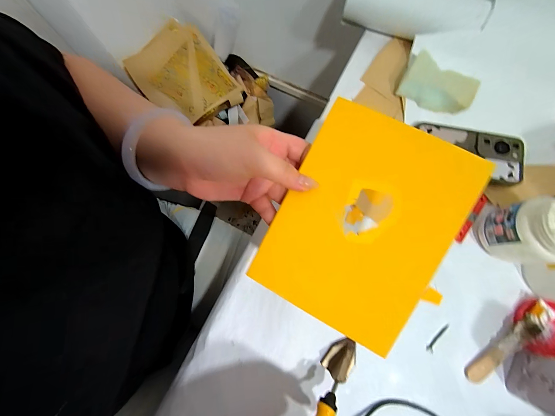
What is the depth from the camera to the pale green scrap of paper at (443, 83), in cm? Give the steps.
Edges: (406, 68), (471, 104)
Real span across the view ≈ 11.5 cm
Apparent span = √((471 - 406)² + (104 - 68)²) = 74 px
Focal length ≈ 240 px
Distance from the camera = focal length · real span / apparent span = 240 · 11.5 / 74 = 37.3 cm
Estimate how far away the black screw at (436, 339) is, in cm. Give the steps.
Edges: (447, 323), (429, 352)
Real span across the view ≈ 4.5 cm
Apparent span = √((447 - 429)² + (352 - 323)²) = 34 px
Distance from the camera = focal length · real span / apparent span = 240 · 4.5 / 34 = 31.8 cm
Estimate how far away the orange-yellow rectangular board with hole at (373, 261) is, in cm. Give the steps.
Edges: (421, 130), (316, 318)
Real span across the view ≈ 19.9 cm
Apparent span = √((421 - 316)² + (318 - 130)²) = 215 px
Distance from the camera = focal length · real span / apparent span = 240 · 19.9 / 215 = 22.2 cm
